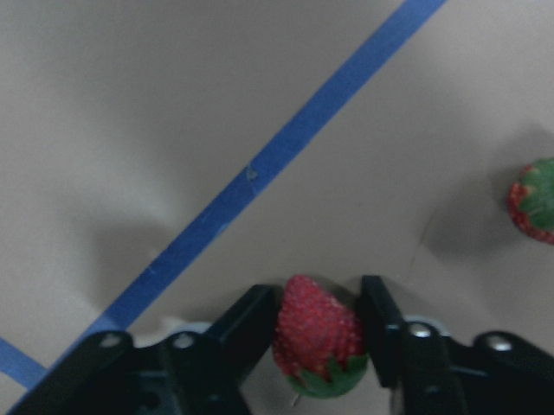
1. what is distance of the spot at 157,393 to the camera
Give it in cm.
Approximately 8.8 centimetres.
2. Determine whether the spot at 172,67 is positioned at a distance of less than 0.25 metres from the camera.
yes
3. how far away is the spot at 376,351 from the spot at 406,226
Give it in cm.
Looks like 5.0 centimetres.
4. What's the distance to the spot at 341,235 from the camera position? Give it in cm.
I'd estimate 14.5 centimetres.
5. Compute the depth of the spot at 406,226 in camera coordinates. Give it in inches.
5.9 inches.
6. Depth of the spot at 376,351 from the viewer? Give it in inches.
Close to 4.7 inches.
